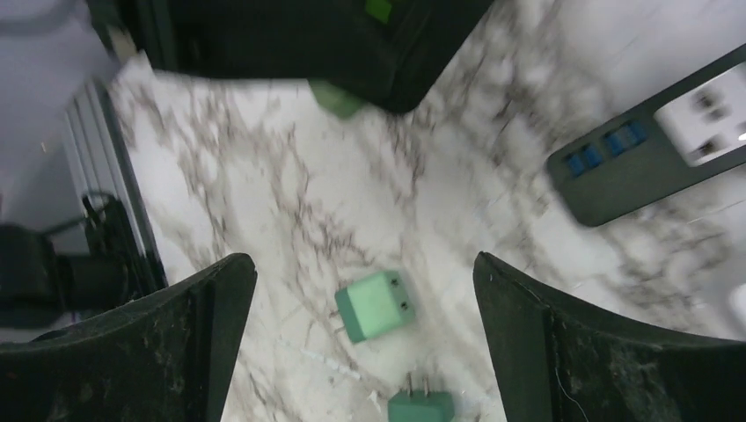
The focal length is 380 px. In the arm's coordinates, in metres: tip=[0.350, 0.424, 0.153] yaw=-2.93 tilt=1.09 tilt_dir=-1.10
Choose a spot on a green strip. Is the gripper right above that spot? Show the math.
Green strip: pixel (346, 308)
Going straight down, the gripper lands at: (453, 266)
Offset right in the image ≈ -0.073 m
Offset up in the image ≈ -0.029 m
Image right, in the arm's axes = (cos(yaw), sin(yaw)) = (cos(-2.93), sin(-2.93)) = (-0.978, -0.210)
Image up, in the arm's axes = (-sin(yaw), cos(yaw)) = (0.210, -0.978)
Move = offset right × image right + offset up × image up = -0.073 × (-0.978, -0.210) + (-0.029) × (0.210, -0.978) = (0.065, 0.044) m
Goal = tip + move = (0.350, 0.424) + (0.065, 0.044) = (0.415, 0.468) m
Distance to move = √(0.065² + 0.044²) = 0.078 m
Lined up (within 0.02 m)? 0.078 ≥ 0.02, so no
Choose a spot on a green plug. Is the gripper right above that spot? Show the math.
Green plug: pixel (374, 305)
Going straight down, the gripper lands at: (453, 266)
Offset right in the image ≈ -0.051 m
Offset up in the image ≈ -0.027 m
Image right, in the arm's axes = (cos(yaw), sin(yaw)) = (cos(-2.93), sin(-2.93)) = (-0.978, -0.210)
Image up, in the arm's axes = (-sin(yaw), cos(yaw)) = (0.210, -0.978)
Move = offset right × image right + offset up × image up = -0.051 × (-0.978, -0.210) + (-0.027) × (0.210, -0.978) = (0.044, 0.037) m
Goal = tip + move = (0.350, 0.424) + (0.044, 0.037) = (0.394, 0.461) m
Distance to move = √(0.044² + 0.037²) = 0.057 m
Lined up (within 0.02 m)? 0.057 ≥ 0.02, so no
